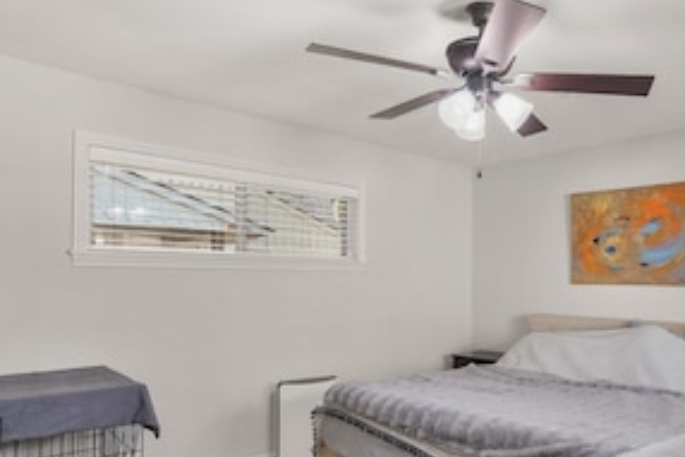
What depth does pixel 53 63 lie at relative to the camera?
3.48 metres

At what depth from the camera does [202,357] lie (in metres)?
3.90

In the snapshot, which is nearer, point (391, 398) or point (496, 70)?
point (496, 70)

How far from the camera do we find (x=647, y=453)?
6.37 feet

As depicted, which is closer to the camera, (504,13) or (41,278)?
(504,13)

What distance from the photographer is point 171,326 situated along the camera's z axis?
12.5 feet

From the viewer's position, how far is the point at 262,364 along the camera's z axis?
4.13 m

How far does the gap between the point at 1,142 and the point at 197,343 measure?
1.49 m

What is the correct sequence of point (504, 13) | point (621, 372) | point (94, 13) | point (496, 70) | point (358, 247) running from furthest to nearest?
point (358, 247) > point (621, 372) > point (94, 13) > point (496, 70) > point (504, 13)

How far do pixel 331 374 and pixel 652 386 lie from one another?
7.63ft

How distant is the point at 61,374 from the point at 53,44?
5.42 feet

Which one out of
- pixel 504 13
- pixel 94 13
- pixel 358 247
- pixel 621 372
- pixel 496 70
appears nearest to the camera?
pixel 504 13

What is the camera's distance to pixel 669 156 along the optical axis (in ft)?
12.5

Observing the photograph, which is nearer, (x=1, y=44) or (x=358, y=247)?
(x=1, y=44)

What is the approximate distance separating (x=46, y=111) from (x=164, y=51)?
81 cm

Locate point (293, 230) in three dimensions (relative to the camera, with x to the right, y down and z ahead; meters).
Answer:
(-0.29, 0.04, 4.41)

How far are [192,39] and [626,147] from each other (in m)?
3.07

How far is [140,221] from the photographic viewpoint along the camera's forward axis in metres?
3.80

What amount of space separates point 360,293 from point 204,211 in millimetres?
1335

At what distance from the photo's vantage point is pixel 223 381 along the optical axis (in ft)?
13.0

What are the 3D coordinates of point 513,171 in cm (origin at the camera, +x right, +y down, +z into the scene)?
(159, -51, 502)

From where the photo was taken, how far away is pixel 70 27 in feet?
9.75

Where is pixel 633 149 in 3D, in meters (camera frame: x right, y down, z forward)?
(2.24, -0.60, 4.06)
